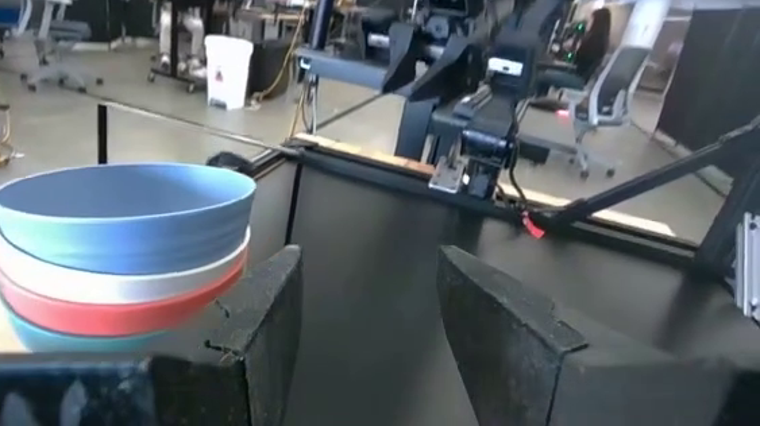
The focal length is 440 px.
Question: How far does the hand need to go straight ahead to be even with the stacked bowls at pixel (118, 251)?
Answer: 94 mm

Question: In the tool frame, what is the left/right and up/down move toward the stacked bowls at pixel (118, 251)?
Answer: left 116 mm and down 47 mm

